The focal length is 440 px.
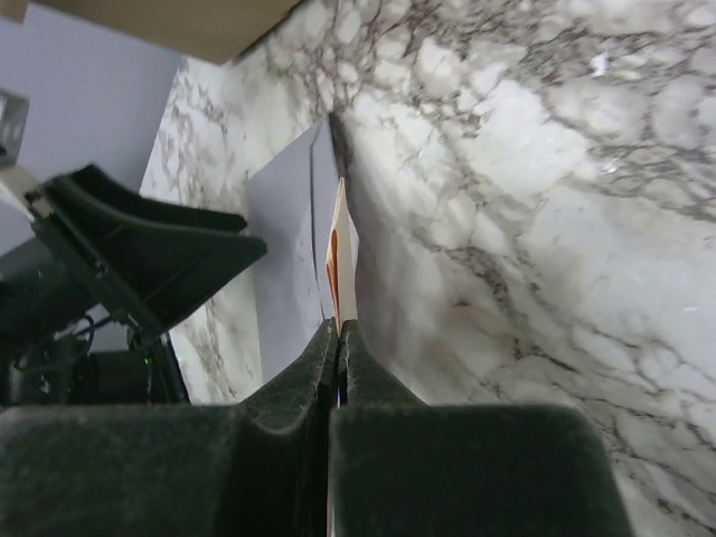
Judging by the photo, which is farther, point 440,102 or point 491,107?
point 440,102

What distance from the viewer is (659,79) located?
155 millimetres

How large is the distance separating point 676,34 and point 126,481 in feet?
0.660

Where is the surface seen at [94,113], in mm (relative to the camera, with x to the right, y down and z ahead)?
(-343, -203, 557)

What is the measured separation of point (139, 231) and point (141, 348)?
0.294m

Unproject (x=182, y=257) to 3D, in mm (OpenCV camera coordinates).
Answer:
(-107, -8, 262)

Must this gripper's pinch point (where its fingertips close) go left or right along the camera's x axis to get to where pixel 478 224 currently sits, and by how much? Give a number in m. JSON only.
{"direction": "right", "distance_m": 0.060}

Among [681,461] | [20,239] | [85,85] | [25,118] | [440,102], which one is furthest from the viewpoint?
[20,239]

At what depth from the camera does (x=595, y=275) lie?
166 millimetres

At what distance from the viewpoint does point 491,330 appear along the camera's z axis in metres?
0.197

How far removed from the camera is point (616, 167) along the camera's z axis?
0.163 m

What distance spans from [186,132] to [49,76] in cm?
18.8

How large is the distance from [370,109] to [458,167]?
80 millimetres

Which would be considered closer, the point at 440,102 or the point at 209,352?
the point at 440,102

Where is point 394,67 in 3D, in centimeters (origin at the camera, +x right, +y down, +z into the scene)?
(1.9, -11.8, 25.2)

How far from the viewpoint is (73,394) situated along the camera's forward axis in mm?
410

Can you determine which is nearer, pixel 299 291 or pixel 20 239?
pixel 299 291

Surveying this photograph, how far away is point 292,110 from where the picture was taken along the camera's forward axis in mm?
328

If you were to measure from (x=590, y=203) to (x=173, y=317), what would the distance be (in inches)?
9.03

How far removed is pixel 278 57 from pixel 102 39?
0.995 feet

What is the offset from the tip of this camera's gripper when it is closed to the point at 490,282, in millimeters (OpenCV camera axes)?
(64, -15, 50)

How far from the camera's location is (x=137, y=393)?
1.509 feet

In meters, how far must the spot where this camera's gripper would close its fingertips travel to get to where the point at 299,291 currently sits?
0.162

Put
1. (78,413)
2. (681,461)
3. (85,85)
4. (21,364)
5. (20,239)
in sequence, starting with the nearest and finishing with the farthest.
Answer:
1. (78,413)
2. (681,461)
3. (21,364)
4. (85,85)
5. (20,239)

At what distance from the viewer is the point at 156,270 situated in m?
0.256

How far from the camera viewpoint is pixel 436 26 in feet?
0.758

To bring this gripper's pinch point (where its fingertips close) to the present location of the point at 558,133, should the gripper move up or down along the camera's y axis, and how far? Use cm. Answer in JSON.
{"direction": "up", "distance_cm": 7.6}
